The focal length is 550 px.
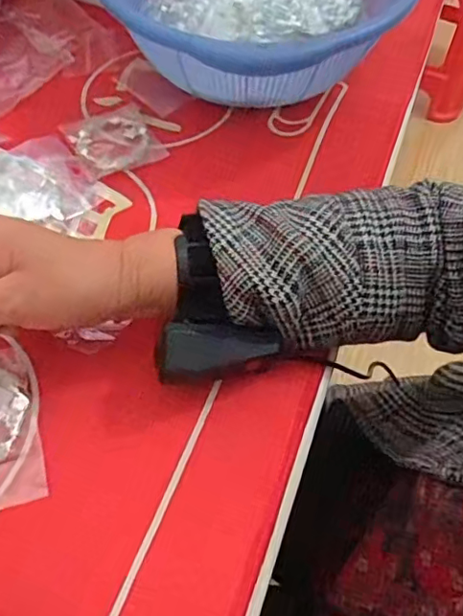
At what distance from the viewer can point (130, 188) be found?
1.368ft

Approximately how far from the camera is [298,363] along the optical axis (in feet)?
1.117

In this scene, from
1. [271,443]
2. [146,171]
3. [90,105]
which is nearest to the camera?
[271,443]

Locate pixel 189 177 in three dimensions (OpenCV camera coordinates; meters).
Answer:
(-0.033, -0.103, 0.426)

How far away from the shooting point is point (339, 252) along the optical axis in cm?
31.2

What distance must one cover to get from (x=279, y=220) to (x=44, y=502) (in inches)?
7.92

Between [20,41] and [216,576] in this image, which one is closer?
[216,576]

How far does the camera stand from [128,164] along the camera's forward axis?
423 mm

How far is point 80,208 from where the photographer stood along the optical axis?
0.400 metres

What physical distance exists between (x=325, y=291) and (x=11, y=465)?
0.198 meters

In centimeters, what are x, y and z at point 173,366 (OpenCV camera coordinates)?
(-3.2, 3.2, 30.8)

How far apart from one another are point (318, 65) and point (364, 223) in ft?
0.407

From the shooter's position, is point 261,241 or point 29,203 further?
point 29,203

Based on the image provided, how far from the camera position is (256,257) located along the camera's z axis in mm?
302

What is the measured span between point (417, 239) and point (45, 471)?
249 millimetres

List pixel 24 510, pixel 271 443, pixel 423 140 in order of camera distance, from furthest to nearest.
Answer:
pixel 423 140 > pixel 271 443 > pixel 24 510

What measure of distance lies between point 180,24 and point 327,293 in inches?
10.67

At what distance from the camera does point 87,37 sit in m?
0.509

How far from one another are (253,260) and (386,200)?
9.6 cm

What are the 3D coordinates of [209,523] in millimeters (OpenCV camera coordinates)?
(-13, 121, 325)

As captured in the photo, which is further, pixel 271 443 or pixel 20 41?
pixel 20 41

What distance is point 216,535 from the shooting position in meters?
0.324

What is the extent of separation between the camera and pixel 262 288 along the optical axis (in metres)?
0.295
